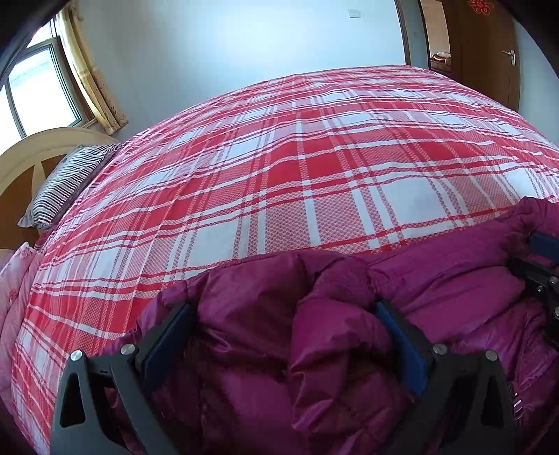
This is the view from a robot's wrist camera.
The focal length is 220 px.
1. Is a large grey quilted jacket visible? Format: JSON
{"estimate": false}
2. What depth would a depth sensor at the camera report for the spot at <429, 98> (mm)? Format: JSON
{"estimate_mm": 279}
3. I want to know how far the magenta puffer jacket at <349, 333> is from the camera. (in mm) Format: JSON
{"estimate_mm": 73}
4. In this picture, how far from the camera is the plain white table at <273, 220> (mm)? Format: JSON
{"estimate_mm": null}
